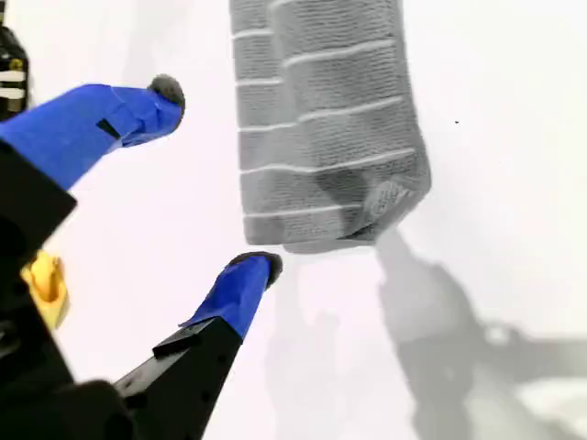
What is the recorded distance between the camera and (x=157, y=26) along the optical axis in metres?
0.30

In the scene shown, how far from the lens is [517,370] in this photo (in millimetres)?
188

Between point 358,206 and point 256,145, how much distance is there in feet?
0.27

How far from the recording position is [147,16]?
0.31 meters

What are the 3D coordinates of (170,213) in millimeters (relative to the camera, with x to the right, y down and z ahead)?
(-103, -5, 337)

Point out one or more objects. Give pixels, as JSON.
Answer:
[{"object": "towel", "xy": [326, 137]}]

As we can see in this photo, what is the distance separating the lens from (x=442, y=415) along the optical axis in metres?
0.22

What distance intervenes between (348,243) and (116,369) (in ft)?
1.18

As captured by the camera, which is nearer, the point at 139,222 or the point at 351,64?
the point at 351,64

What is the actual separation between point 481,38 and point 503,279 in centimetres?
10.3

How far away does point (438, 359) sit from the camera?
0.700 feet

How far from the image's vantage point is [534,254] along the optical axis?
176 millimetres

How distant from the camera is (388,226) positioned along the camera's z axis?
21.3 centimetres

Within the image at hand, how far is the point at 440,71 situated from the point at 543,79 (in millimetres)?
41

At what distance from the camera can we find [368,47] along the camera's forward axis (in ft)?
0.64

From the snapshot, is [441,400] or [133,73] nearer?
[441,400]

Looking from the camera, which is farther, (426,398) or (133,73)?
(133,73)

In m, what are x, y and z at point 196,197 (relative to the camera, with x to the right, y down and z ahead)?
(-0.075, -0.016, 0.311)
